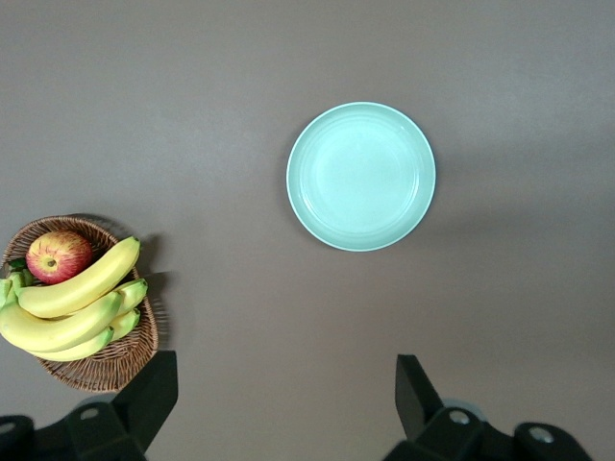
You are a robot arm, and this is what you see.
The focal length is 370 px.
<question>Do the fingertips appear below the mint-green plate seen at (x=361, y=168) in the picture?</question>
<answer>yes</answer>
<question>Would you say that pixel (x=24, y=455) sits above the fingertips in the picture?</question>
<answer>no</answer>
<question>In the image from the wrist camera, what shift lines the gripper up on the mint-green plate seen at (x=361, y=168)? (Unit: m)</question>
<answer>right 0.080 metres and up 0.122 metres</answer>
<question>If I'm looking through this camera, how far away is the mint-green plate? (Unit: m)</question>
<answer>0.513 metres</answer>
